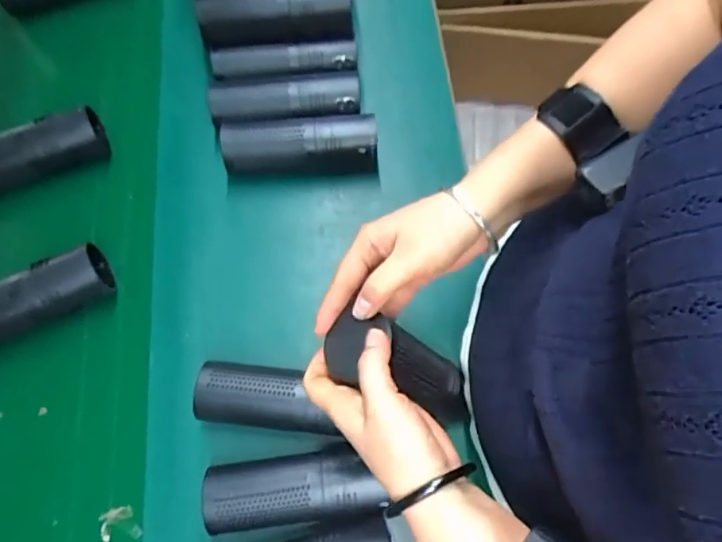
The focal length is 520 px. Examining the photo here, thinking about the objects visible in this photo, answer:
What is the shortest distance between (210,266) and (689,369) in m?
0.484

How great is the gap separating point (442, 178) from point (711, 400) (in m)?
0.428

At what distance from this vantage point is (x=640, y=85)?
32.3 cm

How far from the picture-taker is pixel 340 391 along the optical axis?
354mm

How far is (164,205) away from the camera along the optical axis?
23.09 inches

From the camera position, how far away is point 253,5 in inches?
21.83

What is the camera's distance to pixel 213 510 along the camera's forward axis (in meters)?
0.425

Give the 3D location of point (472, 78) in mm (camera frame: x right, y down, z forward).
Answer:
(264, -454, 1219)

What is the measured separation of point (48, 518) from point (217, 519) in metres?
0.183

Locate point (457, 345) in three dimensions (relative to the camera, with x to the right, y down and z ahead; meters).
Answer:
(0.110, 0.084, 0.592)

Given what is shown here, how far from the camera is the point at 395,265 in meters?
0.345

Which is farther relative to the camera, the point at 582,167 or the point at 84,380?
the point at 84,380

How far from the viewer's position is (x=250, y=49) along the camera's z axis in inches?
22.85

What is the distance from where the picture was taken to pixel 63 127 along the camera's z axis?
0.563m

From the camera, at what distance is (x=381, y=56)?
0.615 m

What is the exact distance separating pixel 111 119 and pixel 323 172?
0.268 metres

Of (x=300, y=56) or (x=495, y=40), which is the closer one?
(x=300, y=56)

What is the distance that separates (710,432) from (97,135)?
0.621 metres

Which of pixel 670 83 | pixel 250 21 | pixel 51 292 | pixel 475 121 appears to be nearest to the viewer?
pixel 670 83

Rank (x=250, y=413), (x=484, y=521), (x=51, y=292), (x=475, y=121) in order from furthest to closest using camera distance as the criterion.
(x=475, y=121) → (x=51, y=292) → (x=250, y=413) → (x=484, y=521)

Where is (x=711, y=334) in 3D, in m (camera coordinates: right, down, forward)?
(0.105, 0.019, 0.155)

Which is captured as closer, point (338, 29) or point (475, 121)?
point (338, 29)

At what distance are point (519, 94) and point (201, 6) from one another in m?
0.928
